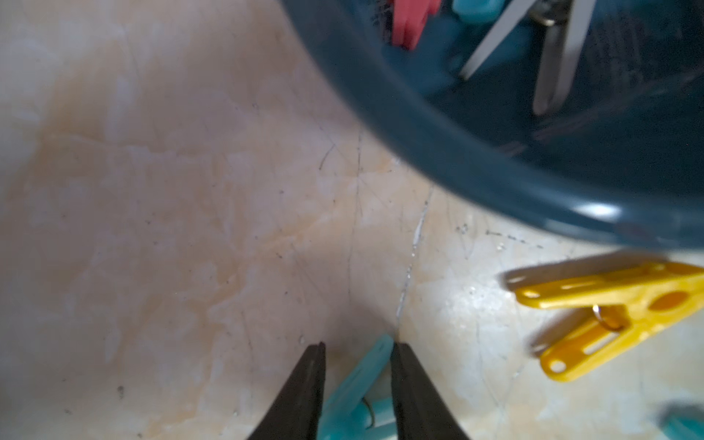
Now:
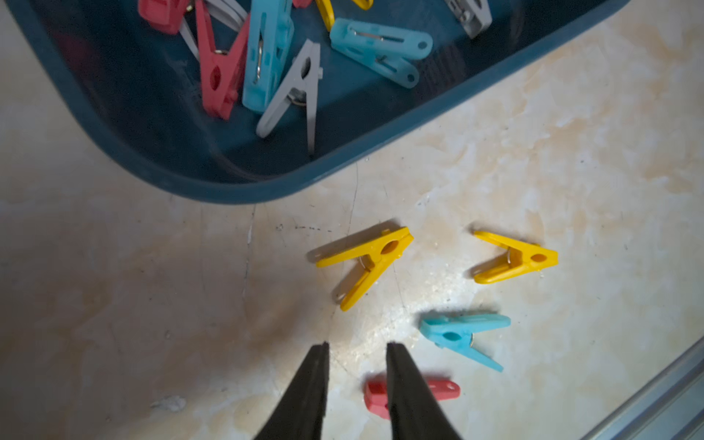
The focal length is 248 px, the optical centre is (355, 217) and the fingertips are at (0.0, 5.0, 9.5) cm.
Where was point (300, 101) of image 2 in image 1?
[552, 13]
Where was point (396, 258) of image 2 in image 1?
[673, 321]
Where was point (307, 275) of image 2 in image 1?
[491, 305]
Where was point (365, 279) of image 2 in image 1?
[609, 344]
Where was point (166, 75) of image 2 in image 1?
out of view
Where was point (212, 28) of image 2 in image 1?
out of view
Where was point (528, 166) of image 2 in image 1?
out of view
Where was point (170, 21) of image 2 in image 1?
out of view
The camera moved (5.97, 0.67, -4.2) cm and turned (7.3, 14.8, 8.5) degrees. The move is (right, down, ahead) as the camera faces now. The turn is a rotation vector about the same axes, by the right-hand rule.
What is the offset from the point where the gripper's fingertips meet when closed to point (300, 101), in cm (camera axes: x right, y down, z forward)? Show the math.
Match in image 1: (552, 13)
Lens distortion: small
Corrected for the turn = (552, 13) rotated by (-7.3, -14.8, -8.5) degrees = (430, 66)
Shift in x = 430 − 300 = 130 px
Pixels from centre = 430 − 355 = 75 px
Depth = (focal length × move right − pixels from centre × move ahead) / shift = (248 × 5.97 − 75 × (-4.2)) / 130 = (1480.56 − (-315)) / 130 = 1795.56 / 130 = 13.8 cm
Right of the camera ≈ -3.1 cm
Down from the camera ≈ -6.0 cm
From the fingertips = (right, down, depth) − fingertips = (-3.1, -6.0, 13.8) − (0.0, 5.0, 9.5) = (-3.1, -11.0, 4.3) cm
Is that point where the fingertips would close? no
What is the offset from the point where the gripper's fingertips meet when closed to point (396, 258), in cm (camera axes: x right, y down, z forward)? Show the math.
Match in image 1: (673, 321)
Lens distortion: small
Corrected for the turn = (673, 321) rotated by (-7.3, -14.8, -8.5) degrees = (563, 294)
Shift in x = 563 − 396 = 167 px
Pixels from centre = 563 − 355 = 208 px
Depth = (focal length × move right − pixels from centre × move ahead) / shift = (248 × 5.97 − 208 × (-4.2)) / 167 = (1480.56 − (-873.6)) / 167 = 2354.16 / 167 = 14.1 cm
Right of the camera = (x − centre x) × depth / focal length = (396 − 355) × 14.1 / 248 = 2.3 cm
Down from the camera = (y − centre y) × depth / focal length = (258 − 217) × 14.1 / 248 = 2.3 cm
From the fingertips = (right, down, depth) − fingertips = (2.3, 2.3, 14.1) − (0.0, 5.0, 9.5) = (2.3, -2.7, 4.6) cm
Is that point where the fingertips would close? no
